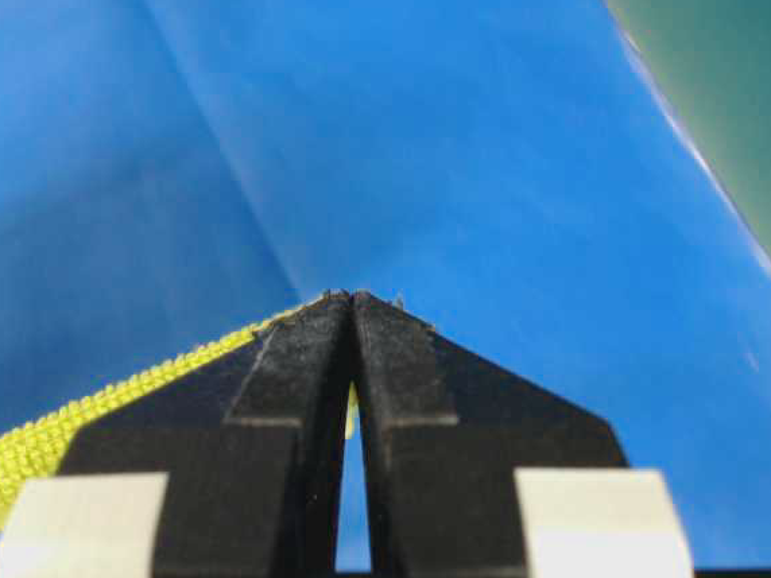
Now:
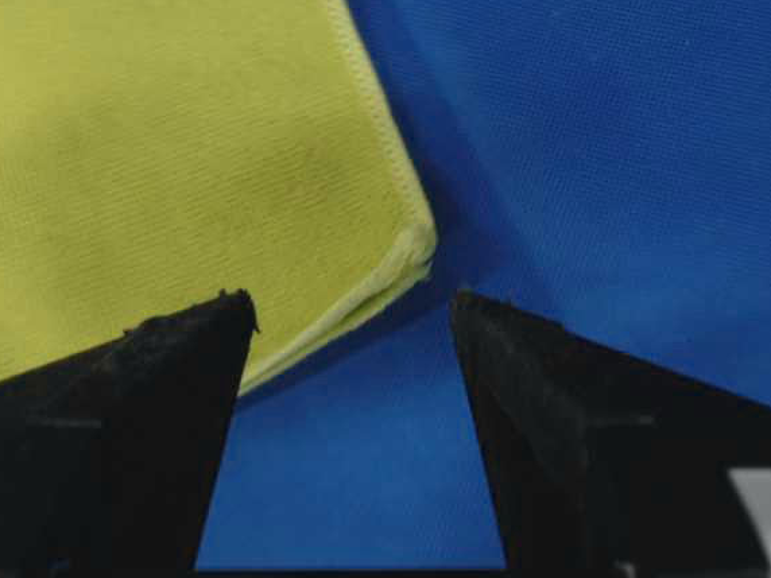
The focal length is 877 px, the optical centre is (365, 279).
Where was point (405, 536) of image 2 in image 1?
out of view
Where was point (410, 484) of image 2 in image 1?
out of view
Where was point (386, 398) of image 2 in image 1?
out of view
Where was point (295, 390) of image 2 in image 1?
out of view
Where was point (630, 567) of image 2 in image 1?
on the gripper
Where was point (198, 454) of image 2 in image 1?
on the gripper
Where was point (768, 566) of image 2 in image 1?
on the gripper
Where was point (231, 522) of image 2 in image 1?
out of view
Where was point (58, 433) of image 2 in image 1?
on the gripper
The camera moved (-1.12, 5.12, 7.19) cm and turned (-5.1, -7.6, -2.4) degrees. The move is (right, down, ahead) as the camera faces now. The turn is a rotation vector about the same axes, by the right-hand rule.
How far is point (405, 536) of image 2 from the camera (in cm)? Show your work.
Same point in image 1: out of view, so can't triangulate
Estimated depth ≈ 22.9 cm
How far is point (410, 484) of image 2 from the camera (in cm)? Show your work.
Same point in image 1: out of view, so can't triangulate
Estimated depth ≈ 23.2 cm
